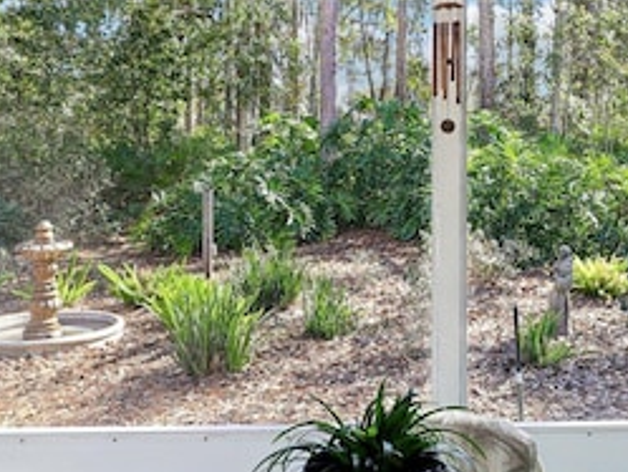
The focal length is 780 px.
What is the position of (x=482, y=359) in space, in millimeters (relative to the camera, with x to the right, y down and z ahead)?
(633, 453, 2885)

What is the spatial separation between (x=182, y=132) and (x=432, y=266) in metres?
1.04

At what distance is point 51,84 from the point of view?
9.89 feet

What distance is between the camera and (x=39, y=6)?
2.97m

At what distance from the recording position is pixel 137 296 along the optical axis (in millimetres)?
3098

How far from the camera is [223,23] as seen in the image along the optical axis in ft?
9.47

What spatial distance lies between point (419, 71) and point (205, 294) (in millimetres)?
1140

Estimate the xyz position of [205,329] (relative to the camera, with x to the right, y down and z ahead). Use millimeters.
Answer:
(-371, 326, 3048)

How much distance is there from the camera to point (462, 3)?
2651 millimetres

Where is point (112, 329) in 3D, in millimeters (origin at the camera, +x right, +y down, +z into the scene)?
(-711, 323, 3135)

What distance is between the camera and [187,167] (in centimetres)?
301

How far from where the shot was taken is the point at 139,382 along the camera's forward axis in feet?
10.2

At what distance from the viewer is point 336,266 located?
9.76 ft

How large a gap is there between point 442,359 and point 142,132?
1.38m

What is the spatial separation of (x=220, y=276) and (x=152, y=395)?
48 centimetres

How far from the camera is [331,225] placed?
2.98 metres

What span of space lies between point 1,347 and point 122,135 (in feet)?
2.92

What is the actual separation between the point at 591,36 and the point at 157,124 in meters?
1.64
